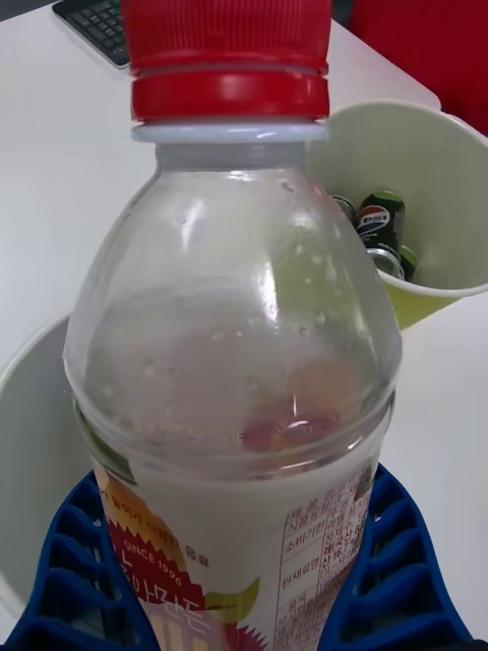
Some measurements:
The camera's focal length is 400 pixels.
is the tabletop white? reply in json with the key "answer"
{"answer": "yes"}
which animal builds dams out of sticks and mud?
the beaver
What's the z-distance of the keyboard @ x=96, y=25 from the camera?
66.4 cm
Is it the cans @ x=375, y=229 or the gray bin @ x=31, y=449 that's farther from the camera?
the cans
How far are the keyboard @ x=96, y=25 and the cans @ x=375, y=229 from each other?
60.8 cm
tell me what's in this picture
a blue gripper is holding a clear plastic bottle with a red cap over a white table, with two round bins and part of a keyboard around it.
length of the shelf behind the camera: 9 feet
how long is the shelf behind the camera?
the shelf is 9 feet long.
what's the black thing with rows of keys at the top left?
it's a keyboard.
